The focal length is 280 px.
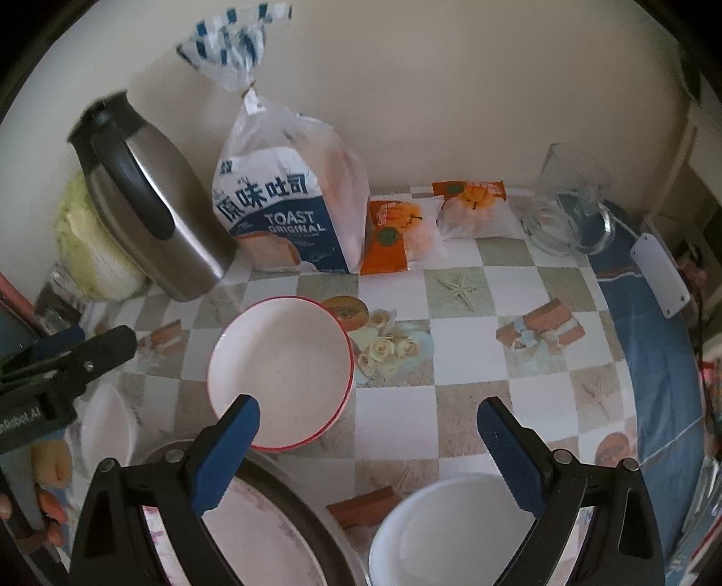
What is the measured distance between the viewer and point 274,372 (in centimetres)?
23.5

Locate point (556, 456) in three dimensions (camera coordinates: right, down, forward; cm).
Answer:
(5.8, 4.3, 6.2)

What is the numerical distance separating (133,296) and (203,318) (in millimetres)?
193

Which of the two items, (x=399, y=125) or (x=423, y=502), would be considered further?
(x=399, y=125)

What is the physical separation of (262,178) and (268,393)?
17.9 cm

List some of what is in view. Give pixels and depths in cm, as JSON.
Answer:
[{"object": "plain white bowl", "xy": [447, 532], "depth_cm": 14.4}, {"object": "red-rimmed white bowl", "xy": [281, 372], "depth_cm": 23.4}]

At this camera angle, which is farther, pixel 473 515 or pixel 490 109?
pixel 490 109

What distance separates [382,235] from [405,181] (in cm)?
13.8

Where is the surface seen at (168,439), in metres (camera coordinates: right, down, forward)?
(-0.211, 0.131, 0.219)

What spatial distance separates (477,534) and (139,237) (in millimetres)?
411

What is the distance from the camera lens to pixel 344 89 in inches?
9.12

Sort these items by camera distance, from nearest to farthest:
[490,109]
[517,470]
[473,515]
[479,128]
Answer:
[517,470] < [473,515] < [490,109] < [479,128]

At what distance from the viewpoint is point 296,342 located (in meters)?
0.230

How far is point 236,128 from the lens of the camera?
0.180 m

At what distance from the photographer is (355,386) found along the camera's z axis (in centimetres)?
23.0

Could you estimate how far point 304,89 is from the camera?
0.228 meters

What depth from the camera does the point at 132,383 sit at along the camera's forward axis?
0.257m

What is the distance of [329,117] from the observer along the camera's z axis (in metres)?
0.263
